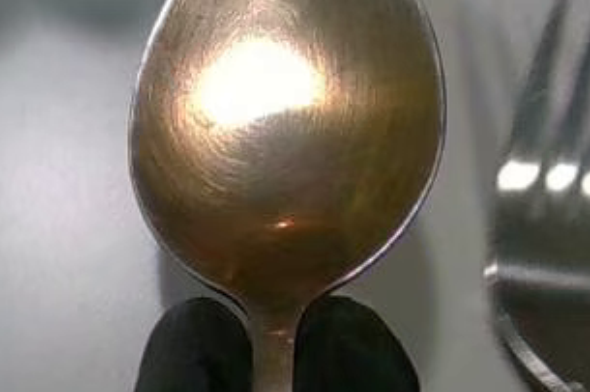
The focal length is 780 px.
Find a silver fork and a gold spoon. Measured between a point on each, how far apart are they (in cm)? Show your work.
Silver fork: pixel (581, 176), depth ≈ 12.7 cm
Gold spoon: pixel (285, 138), depth ≈ 10.8 cm
Gap in the image plane ≈ 5.0 cm
Depth gap = 12.7 − 10.8 = 1.9 cm
Total distance = √(gap in the image plane² + depth gap²) = √(5.0² + 1.9²) = 5.3 cm
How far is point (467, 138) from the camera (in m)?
0.129
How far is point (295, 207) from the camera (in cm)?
10.6
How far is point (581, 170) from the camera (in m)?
0.127
